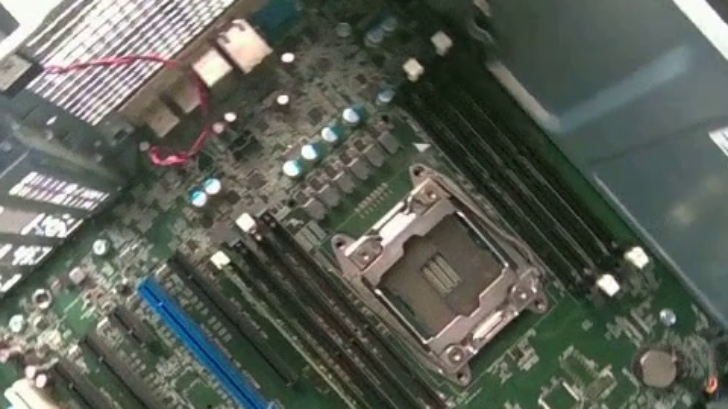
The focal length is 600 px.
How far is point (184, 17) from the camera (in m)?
0.255
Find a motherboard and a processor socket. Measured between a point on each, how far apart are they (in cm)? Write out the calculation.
Motherboard: at (379, 264), depth ≈ 30.4 cm
Processor socket: at (449, 277), depth ≈ 31.2 cm
Offset across the image ≈ 3.8 cm
Depth offset = 31.2 − 30.4 = 0.8 cm
Total distance = √(offset across the image² + depth offset²) = √(3.8² + 0.8²) = 3.9 cm
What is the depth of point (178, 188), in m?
0.312
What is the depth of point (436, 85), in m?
0.313
